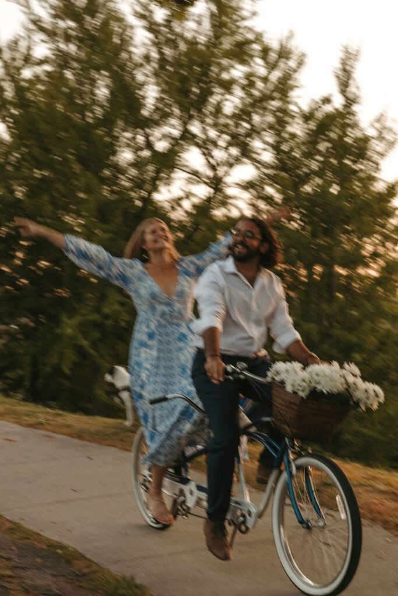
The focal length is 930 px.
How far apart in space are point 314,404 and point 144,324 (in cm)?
196

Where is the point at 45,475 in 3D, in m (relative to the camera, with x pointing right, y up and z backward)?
(-1.16, -1.34, -6.97)

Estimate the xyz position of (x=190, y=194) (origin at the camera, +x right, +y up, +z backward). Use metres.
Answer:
(-0.14, 1.76, -15.77)

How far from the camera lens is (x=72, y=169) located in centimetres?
1544

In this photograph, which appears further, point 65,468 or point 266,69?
point 266,69

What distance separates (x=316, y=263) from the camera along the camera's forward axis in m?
16.1

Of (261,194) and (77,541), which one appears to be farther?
(261,194)

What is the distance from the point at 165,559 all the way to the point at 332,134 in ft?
41.0

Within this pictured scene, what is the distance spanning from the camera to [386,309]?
16.0 metres

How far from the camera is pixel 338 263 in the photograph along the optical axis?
16141 mm

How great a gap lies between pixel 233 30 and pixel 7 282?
5923mm

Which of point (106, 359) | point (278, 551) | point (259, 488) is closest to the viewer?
point (278, 551)

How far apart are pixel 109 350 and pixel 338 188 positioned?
197 inches

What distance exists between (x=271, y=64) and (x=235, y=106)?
0.97 metres

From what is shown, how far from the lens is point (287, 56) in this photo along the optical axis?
1614cm

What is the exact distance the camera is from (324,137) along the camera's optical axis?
1655 centimetres

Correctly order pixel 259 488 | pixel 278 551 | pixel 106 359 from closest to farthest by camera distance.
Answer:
1. pixel 278 551
2. pixel 259 488
3. pixel 106 359

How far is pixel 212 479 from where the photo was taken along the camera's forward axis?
4801 millimetres

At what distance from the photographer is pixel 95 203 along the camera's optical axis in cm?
1502

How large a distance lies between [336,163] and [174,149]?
3.02m

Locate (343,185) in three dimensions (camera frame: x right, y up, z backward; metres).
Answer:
(2.57, 2.00, -16.47)

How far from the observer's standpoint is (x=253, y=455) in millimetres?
8234

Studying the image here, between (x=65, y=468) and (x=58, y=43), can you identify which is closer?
(x=65, y=468)
